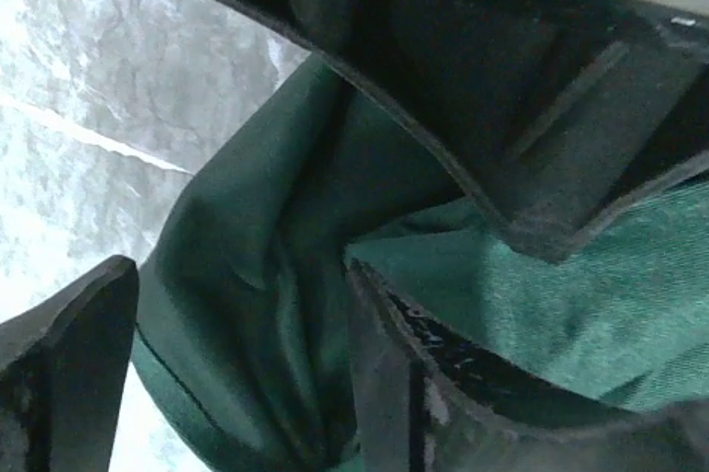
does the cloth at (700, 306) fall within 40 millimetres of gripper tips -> No.
